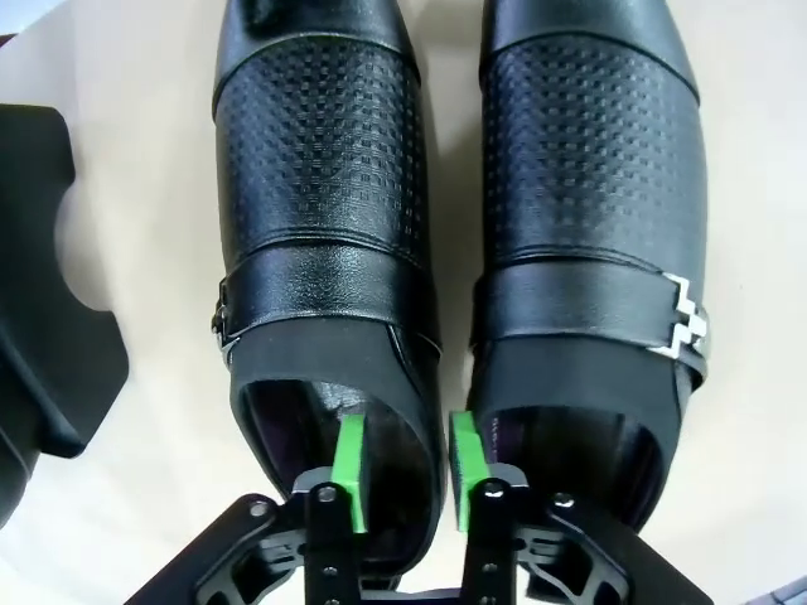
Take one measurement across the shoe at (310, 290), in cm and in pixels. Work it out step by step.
True size ≈ 6.8 cm
Endpoints: (221, 294), (432, 286)
Size in the image = √((432 - 221)² + (294 - 286)²) = 211 px
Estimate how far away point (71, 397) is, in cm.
19.3
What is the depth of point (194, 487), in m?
0.281
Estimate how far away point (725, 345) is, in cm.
21.0
